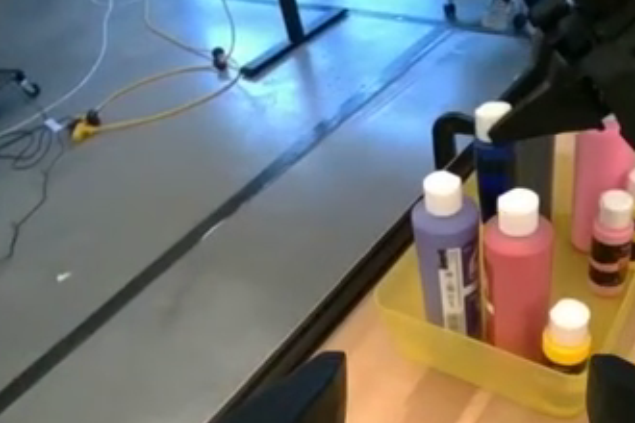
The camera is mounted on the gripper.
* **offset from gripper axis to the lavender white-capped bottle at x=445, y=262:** Right 2 cm; down 9 cm.
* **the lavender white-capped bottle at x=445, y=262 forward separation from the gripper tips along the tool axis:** 34 cm.
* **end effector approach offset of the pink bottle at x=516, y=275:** 31 cm.
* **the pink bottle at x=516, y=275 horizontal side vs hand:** Right.
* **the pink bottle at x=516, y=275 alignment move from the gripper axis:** Right 6 cm; down 9 cm.
